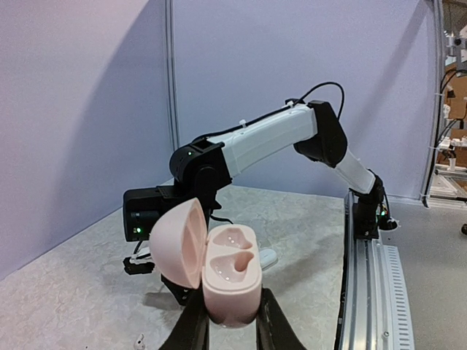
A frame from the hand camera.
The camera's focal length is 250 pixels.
The real-world width of the lid @ (177, 238) is close to 0.02 m.
